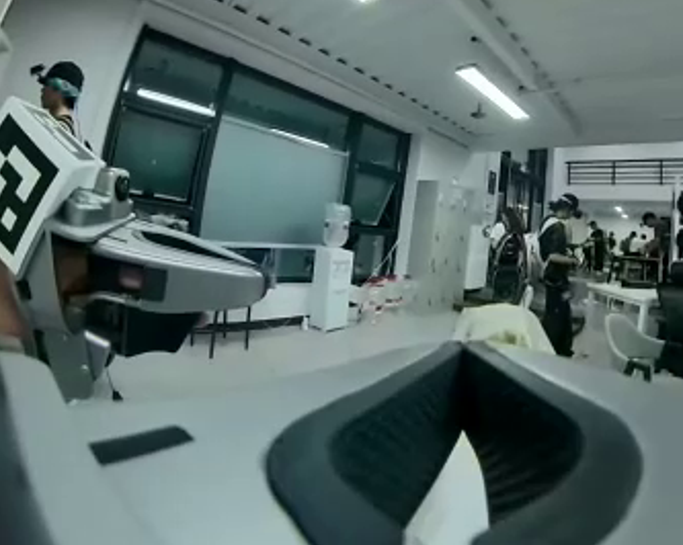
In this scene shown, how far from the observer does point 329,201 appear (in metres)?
3.881

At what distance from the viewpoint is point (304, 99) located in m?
3.424

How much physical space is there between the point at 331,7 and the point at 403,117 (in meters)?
1.904

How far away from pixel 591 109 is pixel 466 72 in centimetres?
203.8

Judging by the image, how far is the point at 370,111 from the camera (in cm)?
368.0

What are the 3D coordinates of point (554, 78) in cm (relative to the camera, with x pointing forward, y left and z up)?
(211.5, -200.8, 189.9)

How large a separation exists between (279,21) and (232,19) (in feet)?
1.434

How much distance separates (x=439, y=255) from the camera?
3946 mm

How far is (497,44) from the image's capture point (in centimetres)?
168.4

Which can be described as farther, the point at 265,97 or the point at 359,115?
the point at 359,115

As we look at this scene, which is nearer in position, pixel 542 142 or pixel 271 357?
pixel 271 357

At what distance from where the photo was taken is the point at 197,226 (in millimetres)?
3026

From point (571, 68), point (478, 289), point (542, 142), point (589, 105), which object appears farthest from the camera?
point (478, 289)

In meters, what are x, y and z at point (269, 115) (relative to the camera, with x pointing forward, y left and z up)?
(3.309, 0.894, 1.676)

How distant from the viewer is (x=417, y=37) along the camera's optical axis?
2.167m

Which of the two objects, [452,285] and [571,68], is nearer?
[571,68]

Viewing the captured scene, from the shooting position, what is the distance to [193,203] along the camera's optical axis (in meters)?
3.011

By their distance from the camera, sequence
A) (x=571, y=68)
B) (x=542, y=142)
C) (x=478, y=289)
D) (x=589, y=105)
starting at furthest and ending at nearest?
(x=478, y=289)
(x=542, y=142)
(x=589, y=105)
(x=571, y=68)

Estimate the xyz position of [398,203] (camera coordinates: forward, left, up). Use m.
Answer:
(4.351, -0.793, 0.975)

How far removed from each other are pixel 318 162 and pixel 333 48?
1348 mm

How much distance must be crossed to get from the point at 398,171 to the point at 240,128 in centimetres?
225.7

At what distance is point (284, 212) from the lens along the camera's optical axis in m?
3.596

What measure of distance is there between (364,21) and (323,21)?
39.5 centimetres
